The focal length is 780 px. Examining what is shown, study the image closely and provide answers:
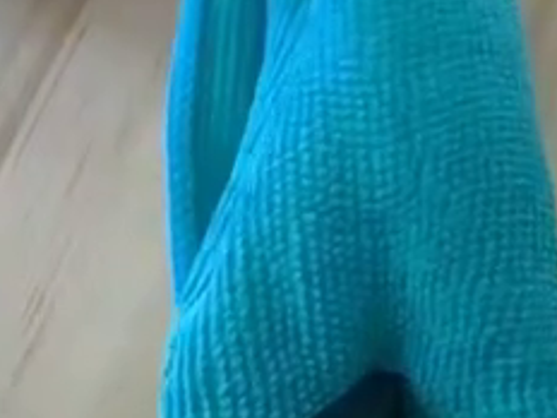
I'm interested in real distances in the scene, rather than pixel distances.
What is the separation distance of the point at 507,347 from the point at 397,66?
4.2 cm

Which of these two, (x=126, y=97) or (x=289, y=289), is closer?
(x=289, y=289)

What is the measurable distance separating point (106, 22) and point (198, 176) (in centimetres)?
3.7

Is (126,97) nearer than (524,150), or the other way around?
(524,150)

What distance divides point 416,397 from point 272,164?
0.122 feet

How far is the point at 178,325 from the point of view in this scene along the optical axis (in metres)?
0.109

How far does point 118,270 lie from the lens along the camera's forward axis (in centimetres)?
12.8

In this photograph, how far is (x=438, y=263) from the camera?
0.101m

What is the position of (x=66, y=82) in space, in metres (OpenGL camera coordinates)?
(-0.034, 0.020, -0.141)

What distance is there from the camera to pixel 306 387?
0.099 m

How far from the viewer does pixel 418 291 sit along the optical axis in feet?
0.331

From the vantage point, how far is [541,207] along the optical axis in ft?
0.340

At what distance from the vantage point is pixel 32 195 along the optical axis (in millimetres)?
135

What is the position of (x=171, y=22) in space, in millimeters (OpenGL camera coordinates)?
(-17, 31, -143)

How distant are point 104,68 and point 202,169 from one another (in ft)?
0.098

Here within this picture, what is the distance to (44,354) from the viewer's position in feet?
0.411

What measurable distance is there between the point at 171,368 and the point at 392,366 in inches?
1.17

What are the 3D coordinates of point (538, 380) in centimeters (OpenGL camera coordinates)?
(3.3, -2.2, -9.3)

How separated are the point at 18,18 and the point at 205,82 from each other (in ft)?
0.129

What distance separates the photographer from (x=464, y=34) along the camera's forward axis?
4.41 inches
